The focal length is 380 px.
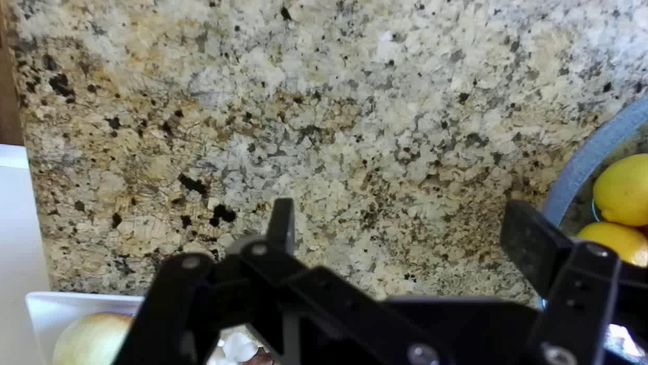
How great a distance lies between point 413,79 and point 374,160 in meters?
0.081

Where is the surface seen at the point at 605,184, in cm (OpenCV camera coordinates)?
(25.0, 0.1, 33.9)

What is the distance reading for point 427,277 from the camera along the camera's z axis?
1.380 ft

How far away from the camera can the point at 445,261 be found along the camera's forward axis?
41.2cm

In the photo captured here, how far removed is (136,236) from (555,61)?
0.427 m

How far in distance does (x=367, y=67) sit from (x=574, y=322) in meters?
0.282

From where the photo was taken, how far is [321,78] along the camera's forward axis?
1.092 feet

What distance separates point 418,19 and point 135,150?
0.275 metres

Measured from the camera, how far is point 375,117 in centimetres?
34.8

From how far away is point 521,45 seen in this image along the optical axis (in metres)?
0.324

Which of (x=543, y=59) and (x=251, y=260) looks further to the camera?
(x=543, y=59)

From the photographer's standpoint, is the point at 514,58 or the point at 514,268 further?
the point at 514,268

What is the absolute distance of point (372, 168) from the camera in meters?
0.368

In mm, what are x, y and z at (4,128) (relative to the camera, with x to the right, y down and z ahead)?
(-1071, -180, 1304)

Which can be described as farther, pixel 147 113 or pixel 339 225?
pixel 339 225

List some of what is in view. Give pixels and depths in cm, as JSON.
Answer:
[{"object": "bowl", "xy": [598, 144], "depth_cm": 26.9}]

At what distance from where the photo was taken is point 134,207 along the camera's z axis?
381mm

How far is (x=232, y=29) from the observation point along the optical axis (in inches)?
12.44
